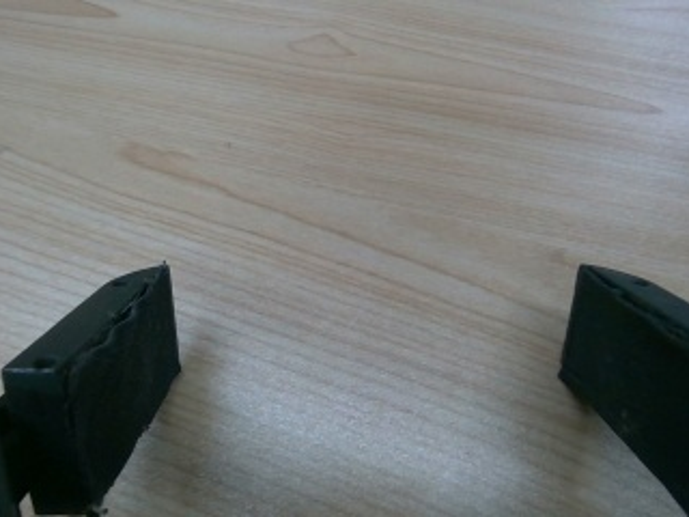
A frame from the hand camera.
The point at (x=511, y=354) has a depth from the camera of 102 mm.
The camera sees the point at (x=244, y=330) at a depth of 104 mm.
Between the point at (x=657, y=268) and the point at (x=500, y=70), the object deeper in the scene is the point at (x=500, y=70).
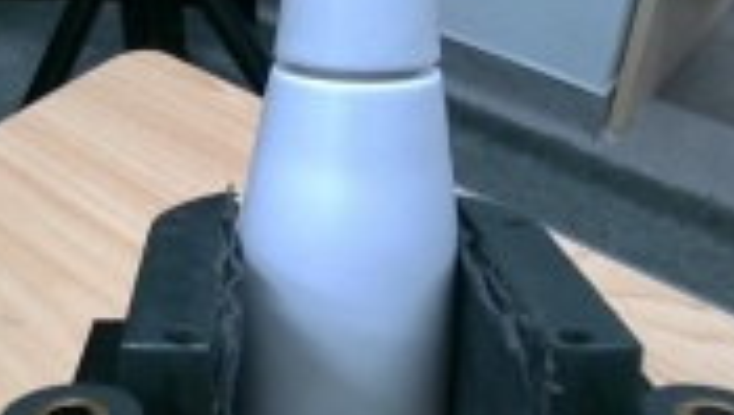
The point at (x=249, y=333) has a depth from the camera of 91 mm.
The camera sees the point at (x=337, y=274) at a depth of 87 mm.
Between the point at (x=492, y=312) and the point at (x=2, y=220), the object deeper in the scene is the point at (x=2, y=220).
